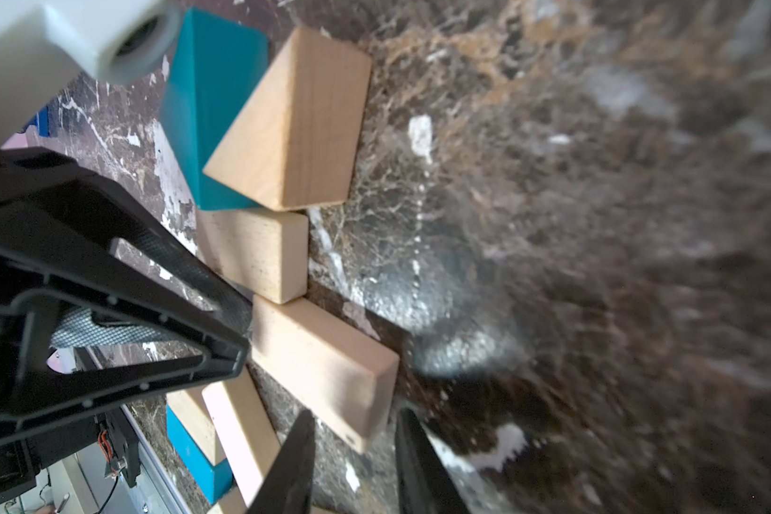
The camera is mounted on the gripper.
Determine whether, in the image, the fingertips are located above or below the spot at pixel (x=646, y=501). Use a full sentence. The fingertips appear above the spot at pixel (x=646, y=501) in the image.
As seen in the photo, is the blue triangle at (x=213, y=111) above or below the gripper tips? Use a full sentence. In the photo, the blue triangle at (x=213, y=111) is above the gripper tips.
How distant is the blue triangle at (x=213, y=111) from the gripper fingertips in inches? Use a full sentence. Measured at the fingertips, my distance to the blue triangle at (x=213, y=111) is 4.1 inches.
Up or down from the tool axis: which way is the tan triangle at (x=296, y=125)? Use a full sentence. In gripper coordinates, the vertical direction toward the tan triangle at (x=296, y=125) is up.
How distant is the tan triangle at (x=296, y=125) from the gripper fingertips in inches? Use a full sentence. Measured at the fingertips, my distance to the tan triangle at (x=296, y=125) is 3.2 inches.
